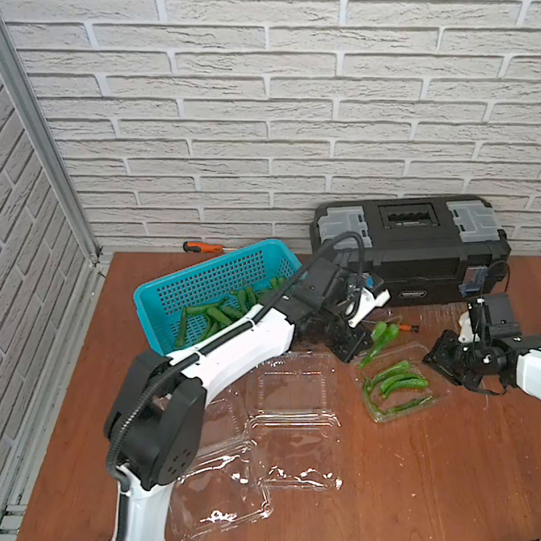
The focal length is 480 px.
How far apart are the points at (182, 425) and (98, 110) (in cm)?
76.3
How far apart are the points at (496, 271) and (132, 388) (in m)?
0.811
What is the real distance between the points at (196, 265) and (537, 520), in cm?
81.7
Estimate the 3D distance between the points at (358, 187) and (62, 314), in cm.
76.0
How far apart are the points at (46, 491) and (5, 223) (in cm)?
49.7
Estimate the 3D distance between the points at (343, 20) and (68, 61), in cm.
51.5
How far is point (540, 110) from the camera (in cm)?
98.1
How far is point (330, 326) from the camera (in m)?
0.768
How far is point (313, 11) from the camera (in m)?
0.834
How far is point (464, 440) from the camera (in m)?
0.930
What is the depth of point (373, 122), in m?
1.004
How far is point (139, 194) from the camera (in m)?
1.148
